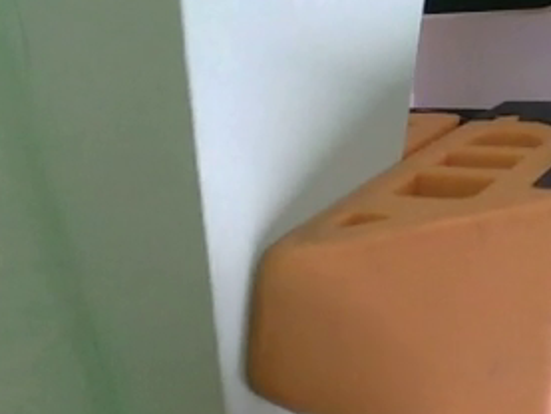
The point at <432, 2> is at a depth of 16 cm.
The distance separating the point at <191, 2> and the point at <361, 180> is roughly 4 cm.
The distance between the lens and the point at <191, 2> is 7 cm.
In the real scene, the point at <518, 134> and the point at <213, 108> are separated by 6 cm, point to point.
